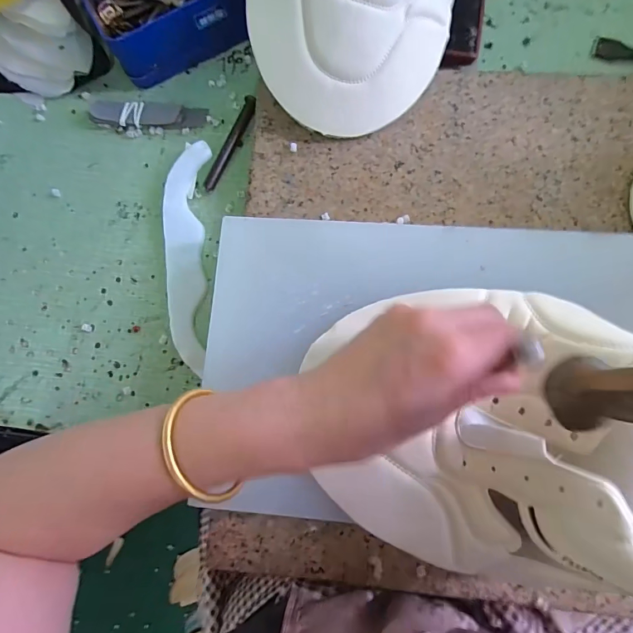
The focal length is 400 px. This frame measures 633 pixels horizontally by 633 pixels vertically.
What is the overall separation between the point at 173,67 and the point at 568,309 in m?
0.37

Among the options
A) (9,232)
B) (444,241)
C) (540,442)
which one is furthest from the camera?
(9,232)

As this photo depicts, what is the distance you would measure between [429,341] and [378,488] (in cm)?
11.1

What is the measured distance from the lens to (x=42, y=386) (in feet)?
1.05

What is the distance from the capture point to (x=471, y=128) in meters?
0.31

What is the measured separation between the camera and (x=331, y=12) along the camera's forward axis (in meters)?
0.28

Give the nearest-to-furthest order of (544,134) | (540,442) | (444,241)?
(540,442) → (444,241) → (544,134)

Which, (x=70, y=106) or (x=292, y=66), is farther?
(x=70, y=106)

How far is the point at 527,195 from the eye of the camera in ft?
0.99

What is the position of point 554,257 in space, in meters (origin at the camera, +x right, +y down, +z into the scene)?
(0.162, -0.040, 0.270)

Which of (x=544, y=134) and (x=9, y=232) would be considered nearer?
(x=544, y=134)

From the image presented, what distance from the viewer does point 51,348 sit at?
12.79 inches

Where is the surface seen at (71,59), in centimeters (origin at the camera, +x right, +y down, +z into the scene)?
(-21.7, -22.7, 35.0)

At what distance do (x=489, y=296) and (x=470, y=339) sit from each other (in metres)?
0.09

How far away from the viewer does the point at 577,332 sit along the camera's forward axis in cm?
23.4

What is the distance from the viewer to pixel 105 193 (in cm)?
34.1

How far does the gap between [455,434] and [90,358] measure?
0.28 meters

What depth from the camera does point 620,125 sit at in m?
0.30

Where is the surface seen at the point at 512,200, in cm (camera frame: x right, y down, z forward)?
(14.9, -8.8, 30.1)

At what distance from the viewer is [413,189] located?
30.9cm

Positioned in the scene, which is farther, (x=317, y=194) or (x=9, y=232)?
(x=9, y=232)

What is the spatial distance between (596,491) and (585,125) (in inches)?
10.71

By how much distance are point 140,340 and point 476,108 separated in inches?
12.90
